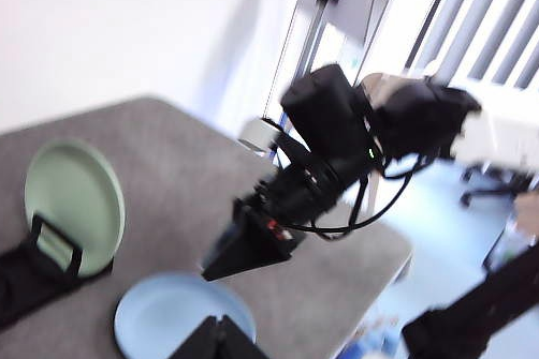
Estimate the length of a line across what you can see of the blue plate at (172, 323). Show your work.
Physical span ≈ 19.7 cm
Edge pixels: (113, 337), (238, 297)
Span in the image = √((238 − 113)² + (337 − 297)²) = 131 px
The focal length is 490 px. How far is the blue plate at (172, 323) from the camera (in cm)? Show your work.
Depth = focal length × physical span / span in the image = 490 × 19.7 / 131 = 73.7 cm
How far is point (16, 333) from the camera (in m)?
0.638
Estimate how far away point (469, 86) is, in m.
0.469
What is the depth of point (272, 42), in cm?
158.7
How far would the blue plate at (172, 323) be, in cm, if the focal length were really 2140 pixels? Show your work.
Depth = focal length × physical span / span in the image = 2140 × 19.7 / 131 = 321.8 cm
